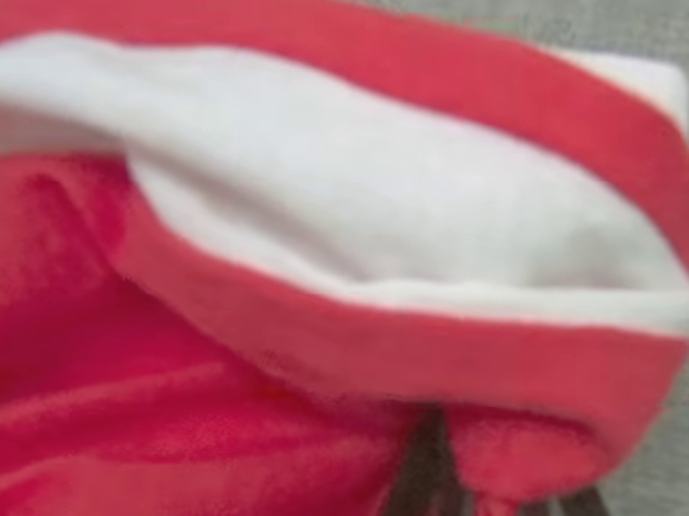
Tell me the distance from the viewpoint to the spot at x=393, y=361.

82 mm

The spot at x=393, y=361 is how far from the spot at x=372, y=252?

10 mm

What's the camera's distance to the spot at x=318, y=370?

86 mm

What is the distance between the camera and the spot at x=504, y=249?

79 mm

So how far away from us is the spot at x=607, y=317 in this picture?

79 mm

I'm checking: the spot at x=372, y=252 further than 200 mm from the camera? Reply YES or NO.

NO

